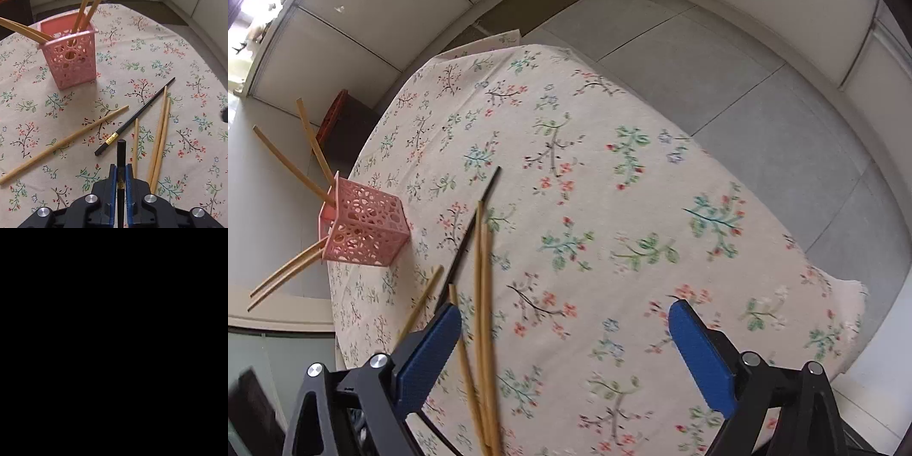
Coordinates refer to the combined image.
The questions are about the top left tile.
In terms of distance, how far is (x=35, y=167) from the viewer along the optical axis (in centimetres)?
18.9

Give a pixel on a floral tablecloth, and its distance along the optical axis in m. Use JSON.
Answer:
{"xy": [181, 59], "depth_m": 0.300}

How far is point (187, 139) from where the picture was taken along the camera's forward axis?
220mm

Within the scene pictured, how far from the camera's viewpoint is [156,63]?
0.286 m

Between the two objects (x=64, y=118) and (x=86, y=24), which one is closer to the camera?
(x=86, y=24)

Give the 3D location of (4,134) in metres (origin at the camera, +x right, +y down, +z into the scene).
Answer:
(-0.184, 0.028, 0.207)

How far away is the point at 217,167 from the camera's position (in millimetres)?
200

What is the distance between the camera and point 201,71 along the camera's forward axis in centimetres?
29.1

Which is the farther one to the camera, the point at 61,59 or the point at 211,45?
the point at 211,45

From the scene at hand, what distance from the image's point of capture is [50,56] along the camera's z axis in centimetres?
17.8

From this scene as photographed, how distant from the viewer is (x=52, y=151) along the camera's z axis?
20.0cm

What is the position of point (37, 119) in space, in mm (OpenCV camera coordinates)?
(-122, 6, 222)

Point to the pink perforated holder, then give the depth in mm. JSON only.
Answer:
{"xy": [72, 60], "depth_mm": 202}

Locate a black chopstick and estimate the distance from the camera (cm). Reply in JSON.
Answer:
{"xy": [121, 158], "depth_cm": 11.9}

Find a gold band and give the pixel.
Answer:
(112, 138)

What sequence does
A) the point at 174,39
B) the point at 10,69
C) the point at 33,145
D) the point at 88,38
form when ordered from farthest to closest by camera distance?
the point at 174,39, the point at 10,69, the point at 33,145, the point at 88,38

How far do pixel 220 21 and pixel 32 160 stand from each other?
38.42 inches

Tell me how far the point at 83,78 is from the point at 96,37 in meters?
0.127

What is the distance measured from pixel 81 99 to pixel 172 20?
3.276 ft

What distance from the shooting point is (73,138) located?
209mm

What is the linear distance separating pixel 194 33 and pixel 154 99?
0.908m
